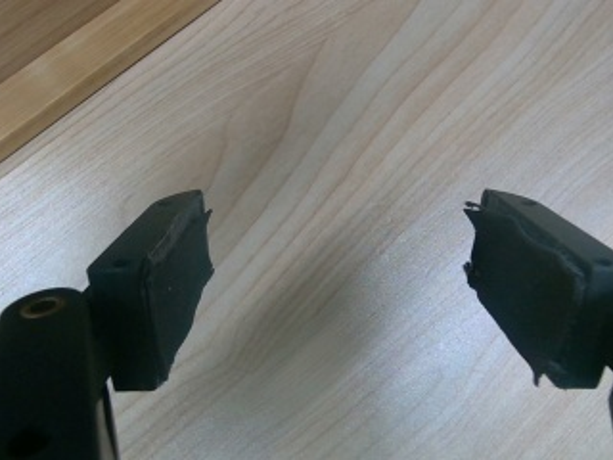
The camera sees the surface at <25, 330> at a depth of 6.6 centimeters.
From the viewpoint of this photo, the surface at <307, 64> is 18.1 centimeters away.
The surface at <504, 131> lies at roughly 17.8 centimeters from the camera.
